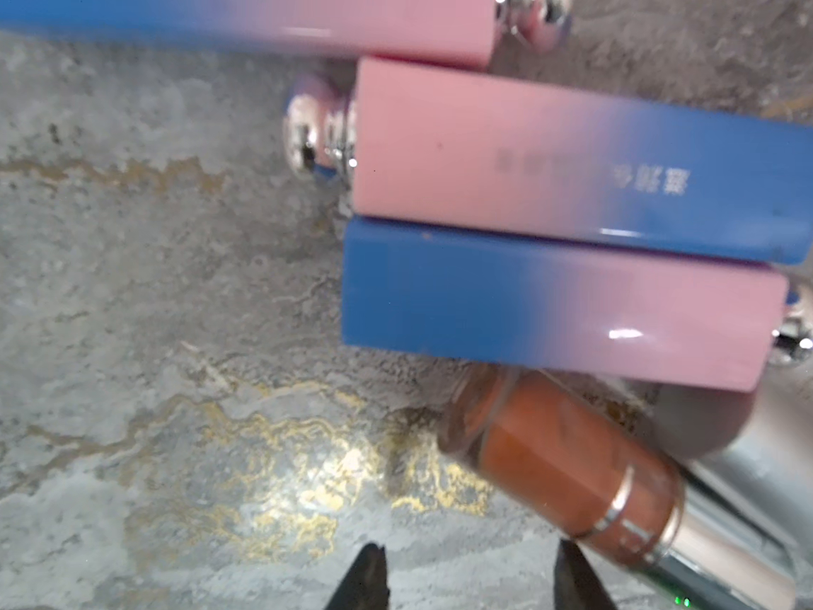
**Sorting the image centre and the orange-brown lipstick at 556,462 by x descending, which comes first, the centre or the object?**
the object

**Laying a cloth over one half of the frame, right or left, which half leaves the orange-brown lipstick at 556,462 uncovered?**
left

